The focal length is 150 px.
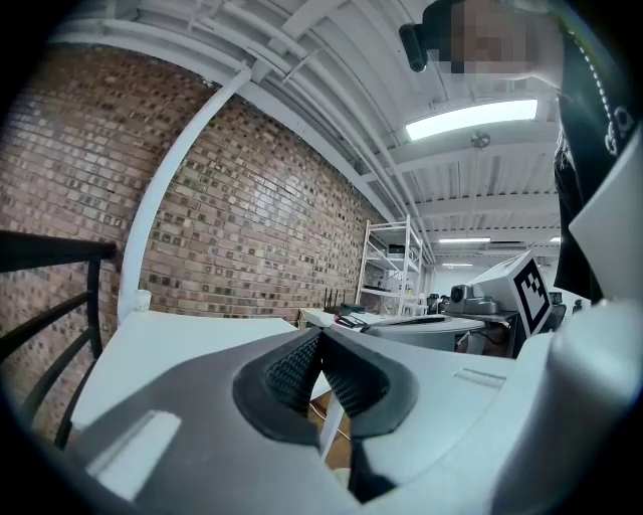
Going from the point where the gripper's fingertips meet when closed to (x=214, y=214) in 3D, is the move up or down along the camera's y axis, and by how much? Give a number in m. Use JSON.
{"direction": "up", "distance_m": 0.310}

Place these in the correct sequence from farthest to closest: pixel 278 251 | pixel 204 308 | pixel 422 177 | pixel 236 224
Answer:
pixel 422 177 → pixel 278 251 → pixel 236 224 → pixel 204 308

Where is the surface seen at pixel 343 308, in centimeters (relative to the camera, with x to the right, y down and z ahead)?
(22.8, 55.9, 152.2)

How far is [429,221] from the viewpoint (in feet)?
13.124

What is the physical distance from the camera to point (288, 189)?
1.263 m

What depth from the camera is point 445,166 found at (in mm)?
1926

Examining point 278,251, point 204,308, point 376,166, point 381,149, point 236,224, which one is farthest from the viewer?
point 376,166

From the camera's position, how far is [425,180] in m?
2.425

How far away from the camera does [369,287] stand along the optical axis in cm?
200.4

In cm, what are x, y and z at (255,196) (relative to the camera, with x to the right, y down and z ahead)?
(-49.0, -43.5, 104.8)

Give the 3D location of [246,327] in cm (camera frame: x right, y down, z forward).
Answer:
(-36.1, 35.3, 65.3)

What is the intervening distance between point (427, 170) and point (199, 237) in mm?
3276

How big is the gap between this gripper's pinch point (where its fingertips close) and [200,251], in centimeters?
101.1

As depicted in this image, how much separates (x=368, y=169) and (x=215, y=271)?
96.20 inches

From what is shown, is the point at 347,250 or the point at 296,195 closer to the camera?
the point at 296,195

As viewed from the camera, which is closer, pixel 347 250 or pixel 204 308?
pixel 204 308

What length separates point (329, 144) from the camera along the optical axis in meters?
1.637

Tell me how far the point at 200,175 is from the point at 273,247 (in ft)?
2.396

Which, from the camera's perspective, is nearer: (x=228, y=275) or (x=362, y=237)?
(x=228, y=275)

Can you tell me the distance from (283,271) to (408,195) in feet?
7.873

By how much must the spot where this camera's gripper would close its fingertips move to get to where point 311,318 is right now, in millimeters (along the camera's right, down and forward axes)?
(-85, 477, 1095)

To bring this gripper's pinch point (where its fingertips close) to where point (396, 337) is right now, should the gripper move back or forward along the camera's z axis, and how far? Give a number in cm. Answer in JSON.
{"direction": "back", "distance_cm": 1.9}

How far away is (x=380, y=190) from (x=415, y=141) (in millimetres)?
1407

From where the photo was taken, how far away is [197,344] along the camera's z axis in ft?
1.229

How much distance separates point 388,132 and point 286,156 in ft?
4.982

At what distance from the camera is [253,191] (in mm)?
1033

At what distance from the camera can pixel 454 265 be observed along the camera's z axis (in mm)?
4525
